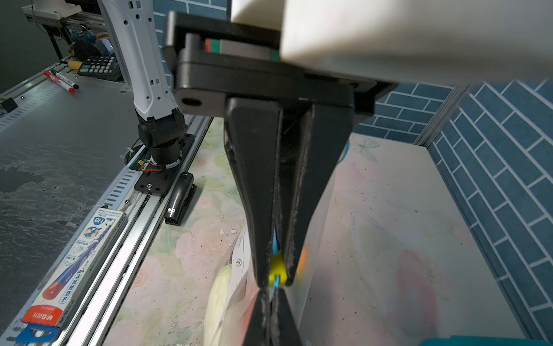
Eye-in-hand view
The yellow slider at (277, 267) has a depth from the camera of 10.6 cm.
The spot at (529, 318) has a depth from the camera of 44.4 cm.
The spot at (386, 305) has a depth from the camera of 41.6 cm.
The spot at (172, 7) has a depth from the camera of 59.1 cm.
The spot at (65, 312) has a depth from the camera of 31.1 cm.
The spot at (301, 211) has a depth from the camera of 10.3 cm.
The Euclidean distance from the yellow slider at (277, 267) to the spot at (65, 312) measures 40.1 cm.
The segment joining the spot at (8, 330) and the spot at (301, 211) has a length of 48.1 cm.
